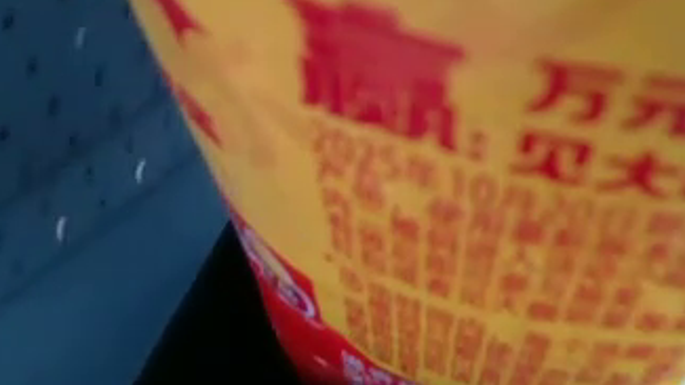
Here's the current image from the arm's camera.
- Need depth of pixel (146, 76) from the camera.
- Roughly 357 millimetres.
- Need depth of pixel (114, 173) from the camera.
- Roughly 368 millimetres.
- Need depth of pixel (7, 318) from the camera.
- Roughly 337 millimetres.
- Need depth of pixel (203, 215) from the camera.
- Roughly 374 millimetres.
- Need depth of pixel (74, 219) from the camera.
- Roughly 355 millimetres.
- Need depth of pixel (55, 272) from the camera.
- Roughly 351 millimetres.
